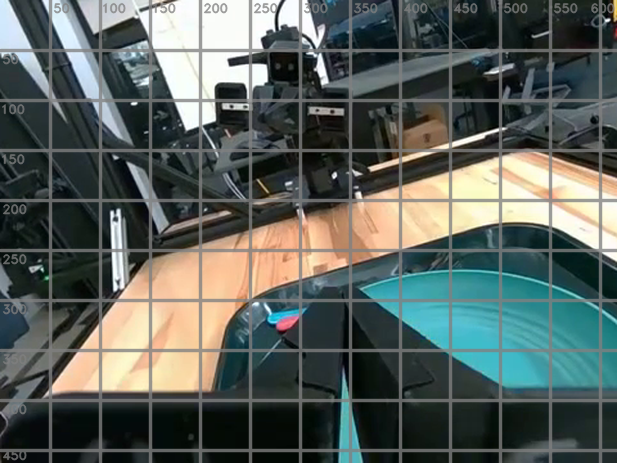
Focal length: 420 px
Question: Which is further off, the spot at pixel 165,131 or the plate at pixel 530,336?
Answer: It's the spot at pixel 165,131.

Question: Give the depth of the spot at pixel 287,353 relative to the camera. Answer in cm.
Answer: 6.9 cm from the camera.

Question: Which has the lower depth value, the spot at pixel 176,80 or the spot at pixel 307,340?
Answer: the spot at pixel 307,340

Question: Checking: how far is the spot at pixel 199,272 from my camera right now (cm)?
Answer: Depth: 66.0 cm.

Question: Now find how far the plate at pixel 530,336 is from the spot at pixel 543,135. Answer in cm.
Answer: Around 54.0 cm, point to point.

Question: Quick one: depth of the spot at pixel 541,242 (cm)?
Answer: Its depth is about 42.8 cm.

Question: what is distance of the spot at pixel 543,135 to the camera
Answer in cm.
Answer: It's 72.6 cm away.

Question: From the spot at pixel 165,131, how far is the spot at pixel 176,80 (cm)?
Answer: Close to 53.6 cm.

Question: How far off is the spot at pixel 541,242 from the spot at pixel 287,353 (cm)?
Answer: roughly 43.4 cm

